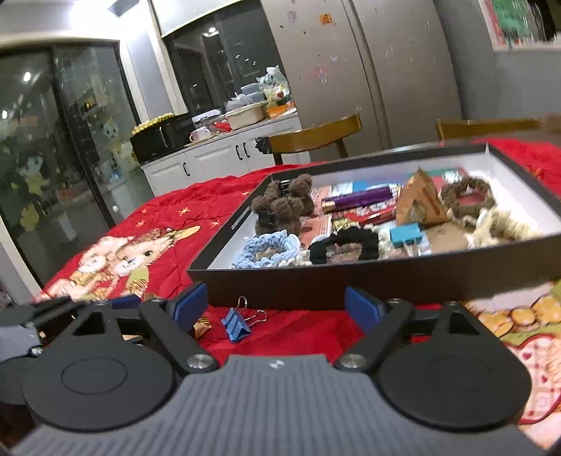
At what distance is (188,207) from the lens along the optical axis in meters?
0.51

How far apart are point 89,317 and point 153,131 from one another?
2.13 metres

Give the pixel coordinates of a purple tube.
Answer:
[361,195]

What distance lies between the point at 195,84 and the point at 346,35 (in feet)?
5.09

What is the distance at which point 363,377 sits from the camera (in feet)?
0.16

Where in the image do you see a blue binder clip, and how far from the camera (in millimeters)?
[238,324], 188 millimeters

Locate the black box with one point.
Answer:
(350,280)

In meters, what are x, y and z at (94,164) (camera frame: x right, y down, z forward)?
(-1.414, -0.452, 1.626)

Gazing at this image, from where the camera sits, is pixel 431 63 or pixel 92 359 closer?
pixel 92 359

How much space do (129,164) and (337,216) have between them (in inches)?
91.68

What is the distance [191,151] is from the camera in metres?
1.86

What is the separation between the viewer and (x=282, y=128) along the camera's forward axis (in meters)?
1.70

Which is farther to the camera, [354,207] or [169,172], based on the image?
[169,172]

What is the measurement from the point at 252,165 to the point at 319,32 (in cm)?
104.2

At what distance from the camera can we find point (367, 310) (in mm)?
101

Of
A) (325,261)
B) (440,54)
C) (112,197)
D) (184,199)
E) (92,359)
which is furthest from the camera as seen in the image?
(112,197)

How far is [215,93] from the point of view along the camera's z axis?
6.890ft

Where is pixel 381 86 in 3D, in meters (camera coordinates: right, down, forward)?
(0.537, -0.703, 1.146)

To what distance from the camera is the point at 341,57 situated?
1.11m

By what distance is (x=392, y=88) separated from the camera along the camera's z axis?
113.8cm
